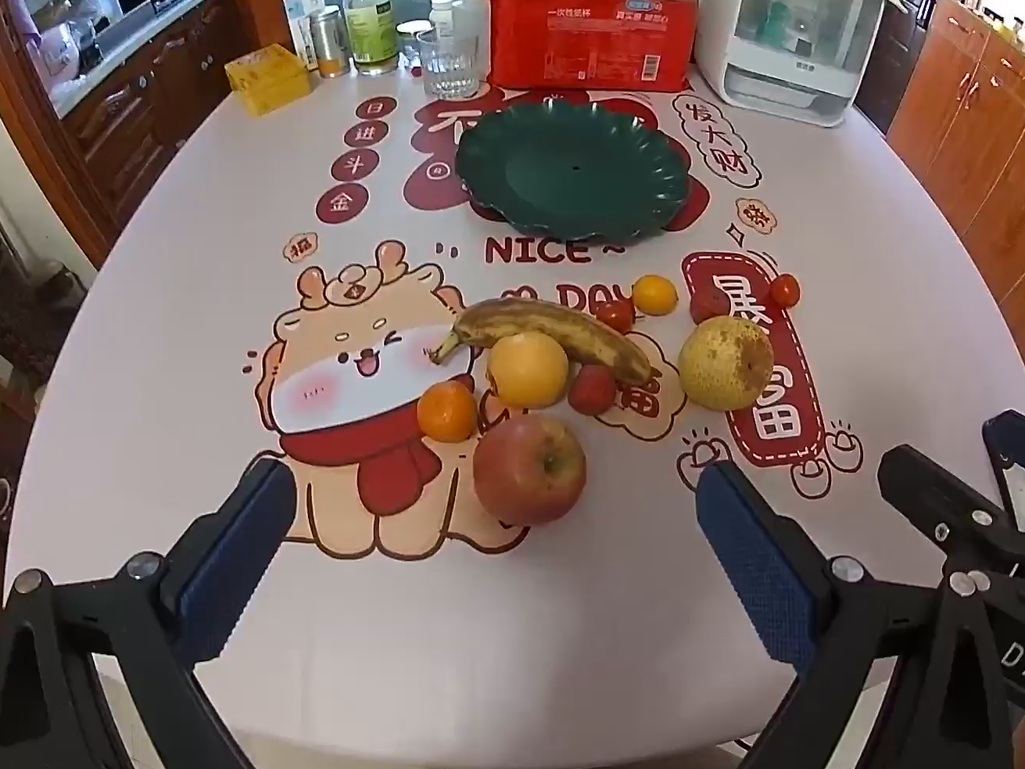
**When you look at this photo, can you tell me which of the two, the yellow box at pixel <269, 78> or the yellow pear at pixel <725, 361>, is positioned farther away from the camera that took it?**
That's the yellow box.

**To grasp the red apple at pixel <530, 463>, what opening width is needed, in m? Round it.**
roughly 0.06 m

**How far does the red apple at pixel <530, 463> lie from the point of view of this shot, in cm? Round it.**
It's about 26 cm away.

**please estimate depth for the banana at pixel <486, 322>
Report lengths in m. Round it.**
Somewhere near 0.34 m.

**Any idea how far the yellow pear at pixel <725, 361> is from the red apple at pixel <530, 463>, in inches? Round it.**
It comes to 6 in.

